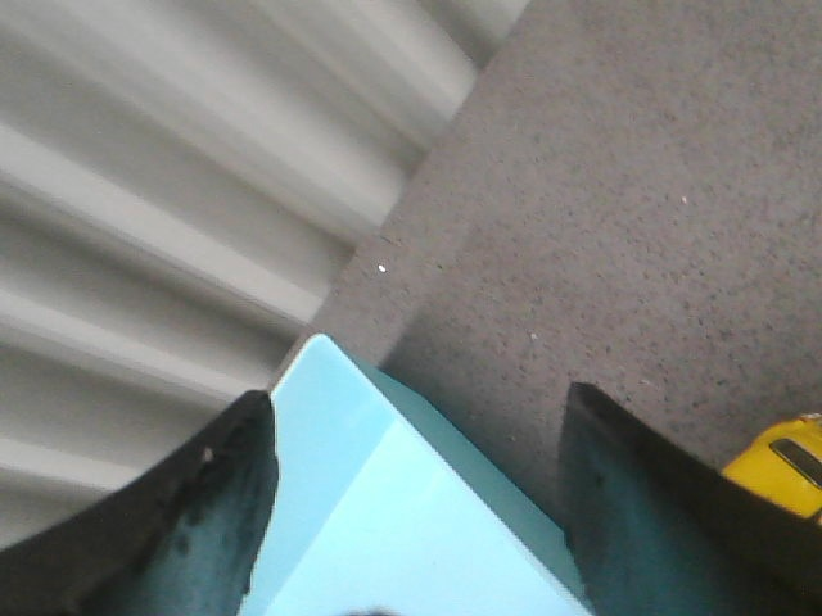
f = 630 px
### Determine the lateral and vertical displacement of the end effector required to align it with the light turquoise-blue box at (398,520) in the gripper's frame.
left: 0.005 m / down: 0.217 m

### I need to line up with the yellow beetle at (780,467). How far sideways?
right: 0.152 m

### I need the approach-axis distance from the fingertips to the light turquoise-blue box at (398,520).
roughly 0.234 m

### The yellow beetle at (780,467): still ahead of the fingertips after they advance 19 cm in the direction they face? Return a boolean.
false

